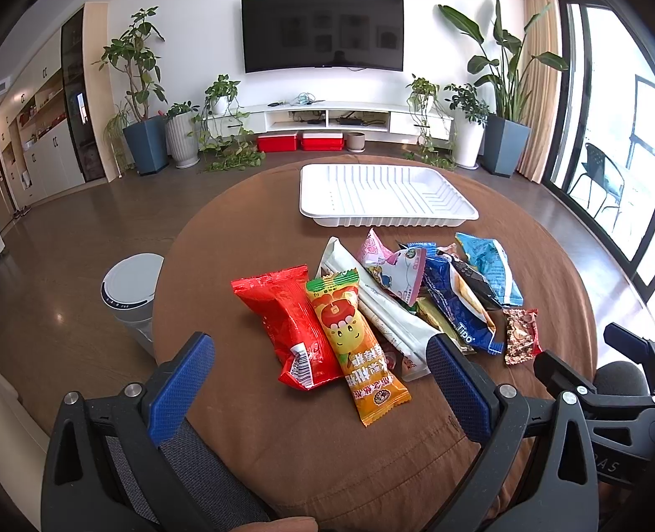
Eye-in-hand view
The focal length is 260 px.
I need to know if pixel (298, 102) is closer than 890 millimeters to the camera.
no
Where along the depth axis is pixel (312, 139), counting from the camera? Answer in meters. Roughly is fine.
roughly 2.21 meters
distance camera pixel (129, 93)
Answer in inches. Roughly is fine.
roughly 62 inches
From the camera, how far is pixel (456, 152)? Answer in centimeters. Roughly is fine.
roughly 214 centimeters
